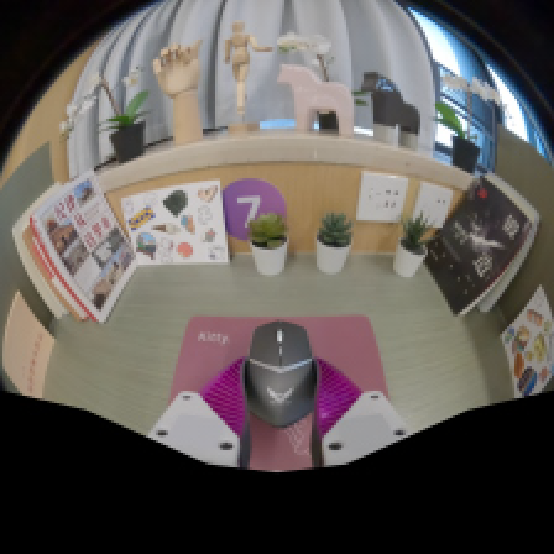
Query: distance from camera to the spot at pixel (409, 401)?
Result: Roughly 19.4 centimeters.
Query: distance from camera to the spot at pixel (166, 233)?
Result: Roughly 35.9 centimeters.
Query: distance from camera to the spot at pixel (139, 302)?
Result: Roughly 32.3 centimeters.
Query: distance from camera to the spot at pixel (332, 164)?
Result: Roughly 29.2 centimeters.
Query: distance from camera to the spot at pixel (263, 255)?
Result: Roughly 33.2 centimeters.
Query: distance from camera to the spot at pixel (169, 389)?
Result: Roughly 22.0 centimeters.
